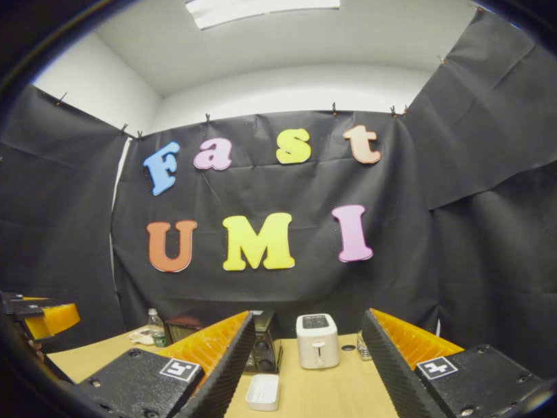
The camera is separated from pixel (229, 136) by one hundred twenty-five centimetres.
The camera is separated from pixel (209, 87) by two hundred two centimetres.
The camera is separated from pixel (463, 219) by sixty-seven centimetres.
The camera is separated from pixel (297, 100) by one hundred sixty-eight centimetres.
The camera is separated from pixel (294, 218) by one hundred five centimetres.
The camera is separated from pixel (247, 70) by two hundred six centimetres.
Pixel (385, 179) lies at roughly one hundred one centimetres from the camera.
